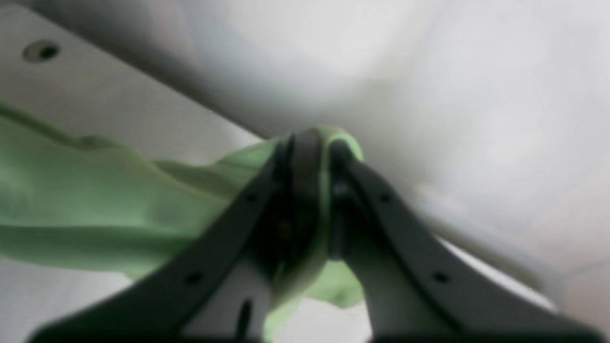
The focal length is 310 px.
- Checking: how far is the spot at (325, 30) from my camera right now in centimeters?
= 49
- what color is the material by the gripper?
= It's a pale green.
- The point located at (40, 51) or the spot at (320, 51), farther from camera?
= point located at (40, 51)
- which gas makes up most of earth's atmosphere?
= Nitrogen
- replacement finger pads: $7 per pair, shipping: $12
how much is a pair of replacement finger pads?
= $7 per pair
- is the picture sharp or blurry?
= It's quite blurry, with soft edges throughout.
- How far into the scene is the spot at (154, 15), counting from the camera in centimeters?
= 64
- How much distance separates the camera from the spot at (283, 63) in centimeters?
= 57
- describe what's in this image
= A blurry close-up shows dark gripper fingers at a piece of pale green cloth, with whitish-grey surfaces behind it.
